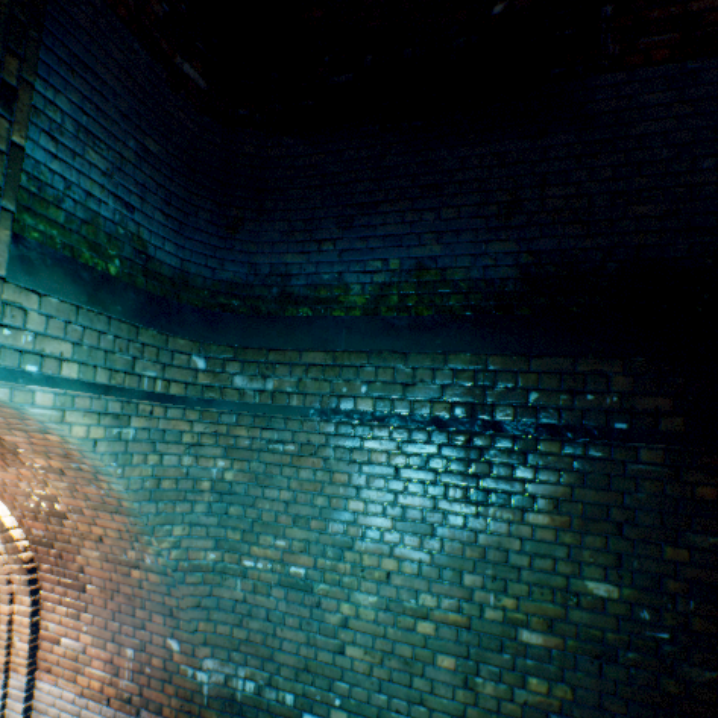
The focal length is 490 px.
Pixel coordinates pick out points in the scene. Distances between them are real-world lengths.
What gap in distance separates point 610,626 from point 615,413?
129 centimetres

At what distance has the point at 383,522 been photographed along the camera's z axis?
3469 mm

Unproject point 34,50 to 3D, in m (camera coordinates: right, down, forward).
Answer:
(-1.71, -1.61, 2.52)

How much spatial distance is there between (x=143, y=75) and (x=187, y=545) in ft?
11.5

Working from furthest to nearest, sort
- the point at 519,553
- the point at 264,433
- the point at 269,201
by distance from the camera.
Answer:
1. the point at 269,201
2. the point at 264,433
3. the point at 519,553

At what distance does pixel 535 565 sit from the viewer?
3156 millimetres

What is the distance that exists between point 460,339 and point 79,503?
3.20m

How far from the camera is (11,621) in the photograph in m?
4.04

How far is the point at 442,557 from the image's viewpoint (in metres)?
3.32

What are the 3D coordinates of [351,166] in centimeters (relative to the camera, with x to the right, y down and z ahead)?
(-8, -154, 405)

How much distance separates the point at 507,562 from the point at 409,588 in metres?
0.69

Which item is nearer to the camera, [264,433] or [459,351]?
[459,351]

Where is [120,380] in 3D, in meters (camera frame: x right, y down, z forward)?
(-1.68, 0.15, 3.26)

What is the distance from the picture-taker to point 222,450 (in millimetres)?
3842

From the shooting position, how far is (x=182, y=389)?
12.3 ft

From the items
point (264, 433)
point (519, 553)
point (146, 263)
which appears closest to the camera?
point (519, 553)

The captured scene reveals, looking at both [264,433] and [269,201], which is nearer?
[264,433]

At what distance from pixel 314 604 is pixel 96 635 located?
210 cm

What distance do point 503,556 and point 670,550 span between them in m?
0.93

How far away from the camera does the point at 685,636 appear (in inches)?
113

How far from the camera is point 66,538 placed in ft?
12.7

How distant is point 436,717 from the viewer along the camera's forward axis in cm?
314

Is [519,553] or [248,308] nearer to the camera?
[519,553]
